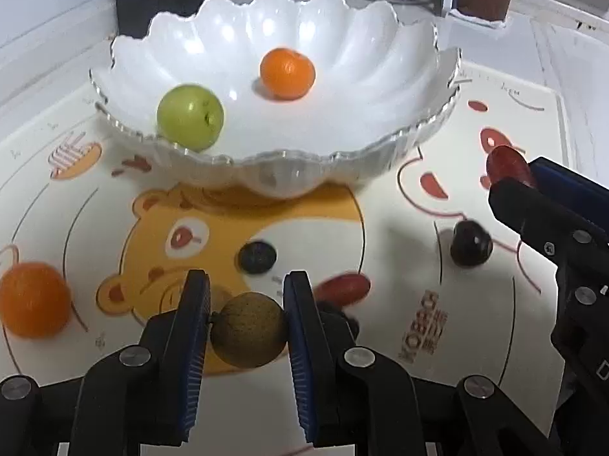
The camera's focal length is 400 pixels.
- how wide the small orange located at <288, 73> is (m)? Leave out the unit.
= 0.046
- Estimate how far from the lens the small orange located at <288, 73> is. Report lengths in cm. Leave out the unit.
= 31.9
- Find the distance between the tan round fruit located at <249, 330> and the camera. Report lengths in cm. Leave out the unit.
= 10.6
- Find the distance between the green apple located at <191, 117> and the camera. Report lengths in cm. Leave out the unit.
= 27.1
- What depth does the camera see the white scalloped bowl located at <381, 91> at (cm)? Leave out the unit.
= 33.1
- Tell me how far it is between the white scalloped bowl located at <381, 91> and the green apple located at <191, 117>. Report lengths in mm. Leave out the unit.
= 173
